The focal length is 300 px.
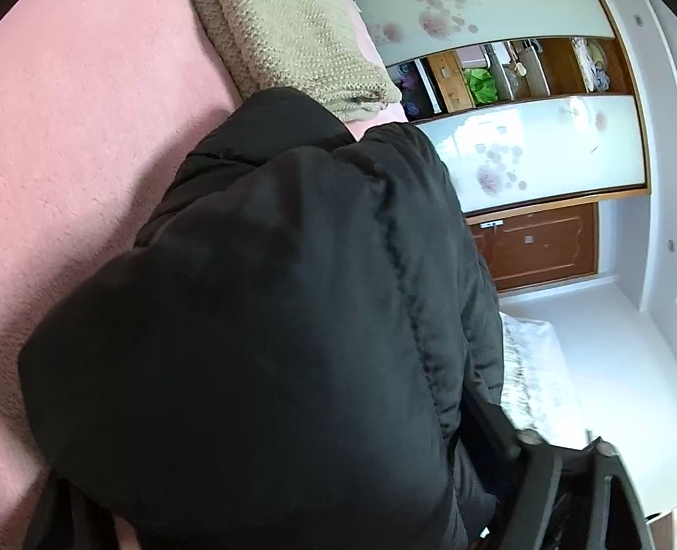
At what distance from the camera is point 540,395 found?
4.155 ft

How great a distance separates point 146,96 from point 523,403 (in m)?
1.678

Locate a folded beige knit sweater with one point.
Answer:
(289, 33)

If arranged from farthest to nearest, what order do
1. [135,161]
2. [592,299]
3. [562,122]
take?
[592,299] > [562,122] > [135,161]

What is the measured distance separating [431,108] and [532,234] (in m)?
1.556

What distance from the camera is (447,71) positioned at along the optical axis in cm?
157.6

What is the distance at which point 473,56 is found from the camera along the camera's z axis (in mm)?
1505

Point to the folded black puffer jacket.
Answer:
(264, 334)

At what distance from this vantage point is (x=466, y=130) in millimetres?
1687

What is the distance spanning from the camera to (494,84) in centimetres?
157.4

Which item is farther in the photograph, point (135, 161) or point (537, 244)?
point (537, 244)

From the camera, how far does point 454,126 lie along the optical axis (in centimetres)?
169.9

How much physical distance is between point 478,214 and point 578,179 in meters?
0.830

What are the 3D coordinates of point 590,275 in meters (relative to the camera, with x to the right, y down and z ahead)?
(2.720, -0.042, 2.443)

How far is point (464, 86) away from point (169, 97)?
2090 mm

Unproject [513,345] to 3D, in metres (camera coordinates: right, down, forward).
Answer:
(1.078, 0.419, 1.605)

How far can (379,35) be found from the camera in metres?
1.510

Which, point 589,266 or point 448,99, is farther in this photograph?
point 589,266

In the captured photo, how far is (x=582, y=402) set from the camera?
4.803 ft

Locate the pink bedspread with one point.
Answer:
(43, 166)
